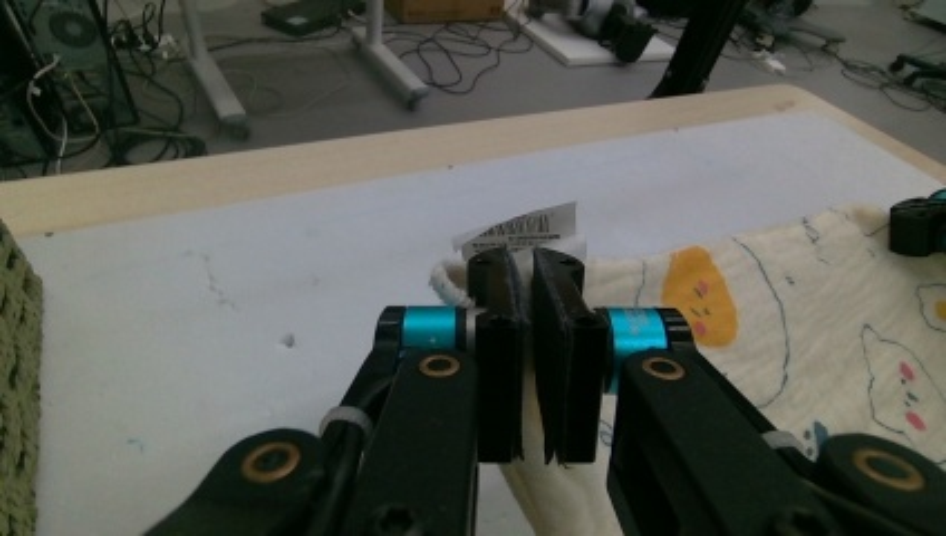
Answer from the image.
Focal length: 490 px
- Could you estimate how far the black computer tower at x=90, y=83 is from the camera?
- 120.1 cm.
